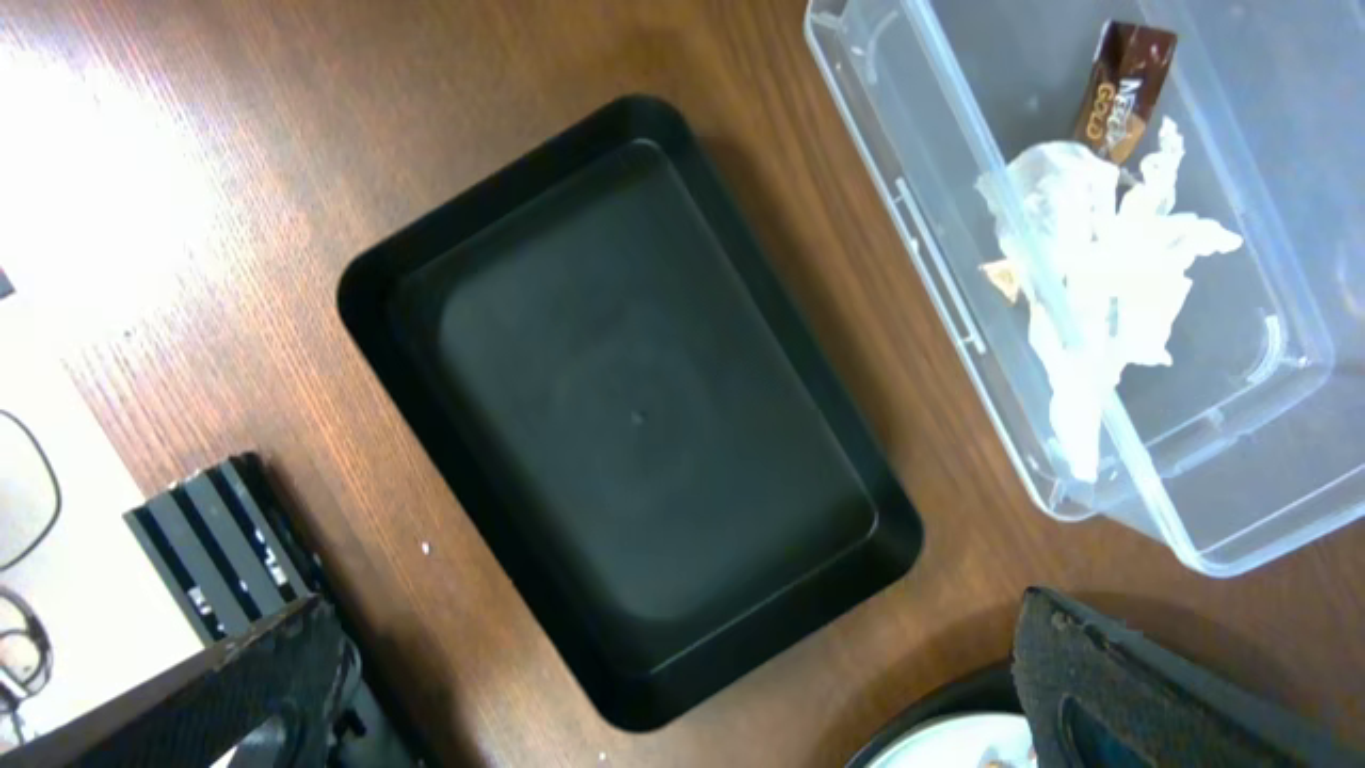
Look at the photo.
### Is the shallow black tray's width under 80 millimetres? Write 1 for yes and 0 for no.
0

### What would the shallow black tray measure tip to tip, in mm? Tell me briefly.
close to 284 millimetres

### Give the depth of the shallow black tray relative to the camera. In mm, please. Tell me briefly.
Depth: 362 millimetres.

